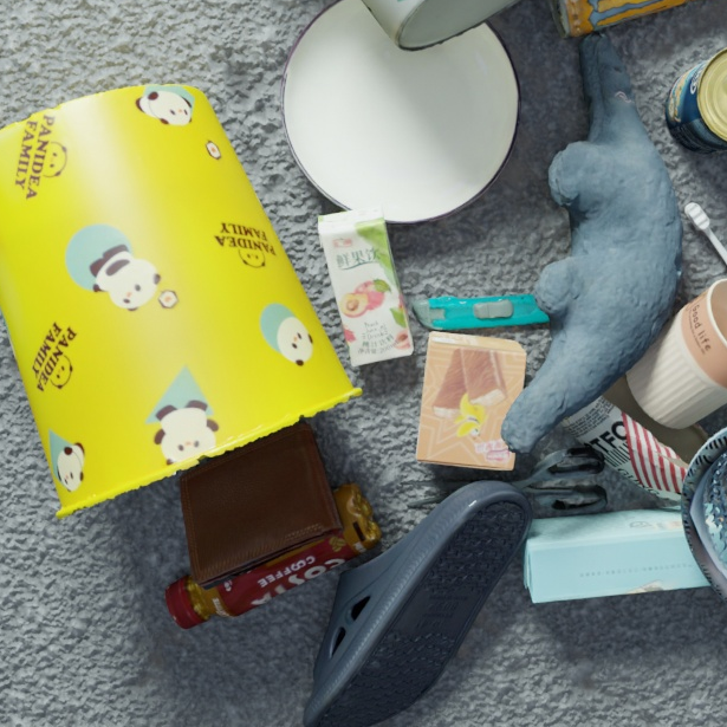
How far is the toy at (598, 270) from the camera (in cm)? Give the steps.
Edges: (601, 34), (526, 453)
Physical span ≈ 33.6 cm
Span in the image = √((601 - 526)² + (453 - 34)²) = 426 px
Focal length ≈ 1080 px
Depth = focal length · physical span / span in the image = 1080 · 33.6 / 426 = 85.2 cm
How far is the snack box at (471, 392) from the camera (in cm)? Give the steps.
Edges: (480, 335), (466, 468)
Physical span ≈ 10.7 cm
Span in the image = √((480 - 466)² + (468 - 335)²) = 134 px
Depth = focal length · physical span / span in the image = 1080 · 10.7 / 134 = 86.2 cm
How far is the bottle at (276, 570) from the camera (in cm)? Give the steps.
Edges: (174, 620), (372, 508)
Physical span ≈ 18.6 cm
Span in the image = √((372 - 174)² + (620 - 508)²) = 227 px
Depth = focal length · physical span / span in the image = 1080 · 18.6 / 227 = 88.5 cm
